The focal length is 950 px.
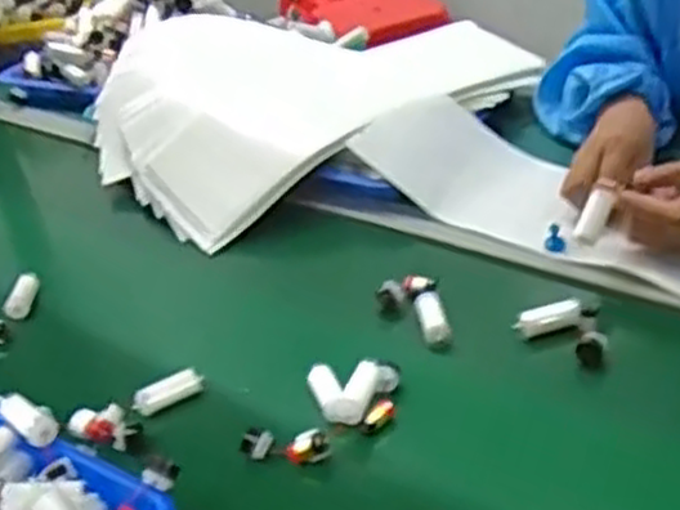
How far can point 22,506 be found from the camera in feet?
2.00

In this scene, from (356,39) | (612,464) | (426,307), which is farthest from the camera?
(356,39)

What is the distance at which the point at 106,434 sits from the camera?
0.73m

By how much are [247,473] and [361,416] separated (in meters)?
0.09

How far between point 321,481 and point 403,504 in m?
0.06

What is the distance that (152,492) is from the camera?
2.072 feet

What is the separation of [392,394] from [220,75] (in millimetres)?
610

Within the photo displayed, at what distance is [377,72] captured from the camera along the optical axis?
1.22 m

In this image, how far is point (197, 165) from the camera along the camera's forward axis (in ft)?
3.47

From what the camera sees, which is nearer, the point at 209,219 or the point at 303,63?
the point at 209,219

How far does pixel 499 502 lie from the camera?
674 millimetres

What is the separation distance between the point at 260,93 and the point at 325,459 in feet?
1.98

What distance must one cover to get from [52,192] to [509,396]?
1.00m

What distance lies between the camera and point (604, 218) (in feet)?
2.68

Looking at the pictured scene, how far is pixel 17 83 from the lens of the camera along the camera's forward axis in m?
1.50

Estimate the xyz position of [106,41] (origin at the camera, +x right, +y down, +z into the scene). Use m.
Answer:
(-0.347, -0.316, 1.418)

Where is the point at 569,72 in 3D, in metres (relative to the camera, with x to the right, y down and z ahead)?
(0.264, -0.209, 1.082)

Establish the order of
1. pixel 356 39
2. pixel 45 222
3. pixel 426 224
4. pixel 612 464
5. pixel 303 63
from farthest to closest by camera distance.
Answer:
pixel 45 222, pixel 356 39, pixel 303 63, pixel 426 224, pixel 612 464

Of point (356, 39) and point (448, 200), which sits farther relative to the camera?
point (356, 39)

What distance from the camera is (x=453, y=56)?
1236mm

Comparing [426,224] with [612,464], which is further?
[426,224]

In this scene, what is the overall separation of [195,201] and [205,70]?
28.8 centimetres

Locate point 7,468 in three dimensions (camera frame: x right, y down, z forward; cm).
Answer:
(-23.1, 14.8, 66.4)
